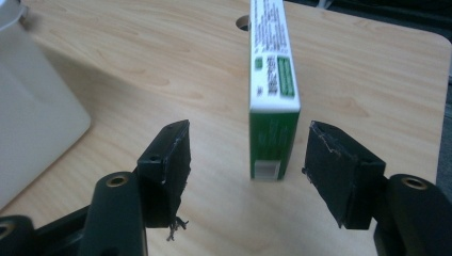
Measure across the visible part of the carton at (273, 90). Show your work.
Actual size ≈ 2.7 cm
Edges: (249, 90), (297, 90)
Apparent size = 297 - 249 = 48 px
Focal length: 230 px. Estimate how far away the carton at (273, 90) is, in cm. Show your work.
Distance = focal length · actual size / apparent size = 230 · 2.7 / 48 = 12.9 cm
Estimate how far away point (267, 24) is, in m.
0.173
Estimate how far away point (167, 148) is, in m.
0.077
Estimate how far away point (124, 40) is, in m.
0.341
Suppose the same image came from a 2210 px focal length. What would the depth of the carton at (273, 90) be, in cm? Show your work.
Distance = focal length · actual size / apparent size = 2210 · 2.7 / 48 = 124.3 cm
